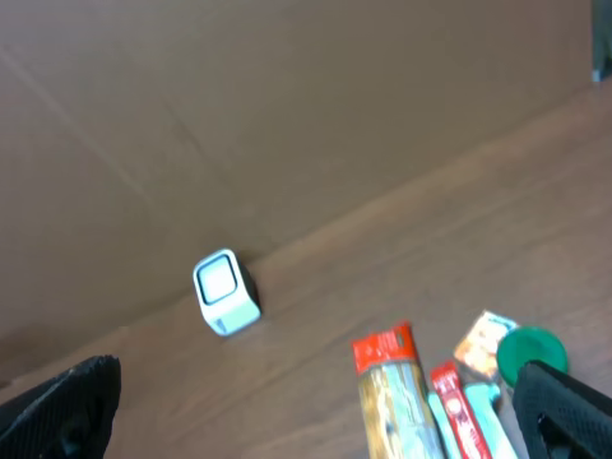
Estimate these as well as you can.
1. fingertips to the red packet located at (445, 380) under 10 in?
no
